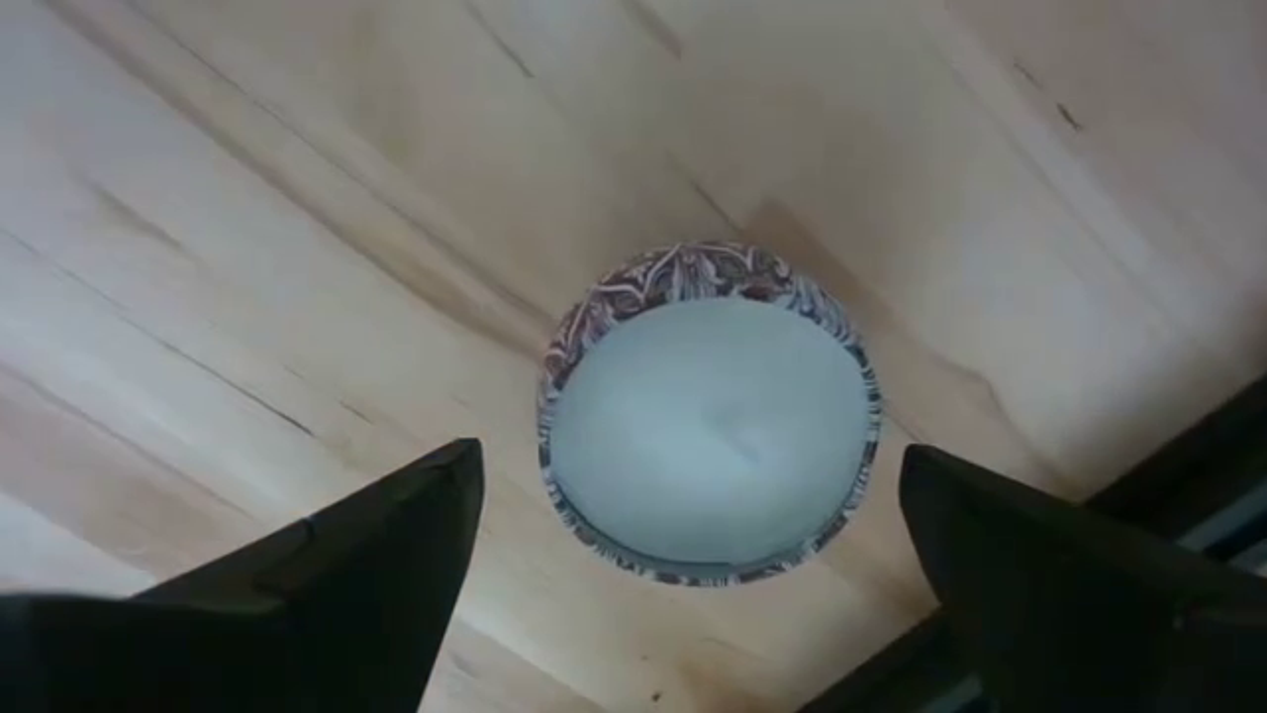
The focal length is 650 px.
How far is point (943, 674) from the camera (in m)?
0.160
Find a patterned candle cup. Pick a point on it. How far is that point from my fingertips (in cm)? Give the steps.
Where the fingertips would meet: at (695, 469), depth ≈ 10.9 cm
Patterned candle cup: at (709, 393), depth ≈ 10.6 cm
Forward = object depth - fingertip depth = 10.6 - 10.9 = -0.3 cm
Right of the fingertips ≈ 0.2 cm
Down from the fingertips ≈ -1.3 cm
Distance = √(forward² + right² + down²) = √((-0.3)² + 0.2² + (-1.3)²) = 1.3 cm
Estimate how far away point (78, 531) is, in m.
0.158
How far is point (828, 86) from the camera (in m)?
0.119
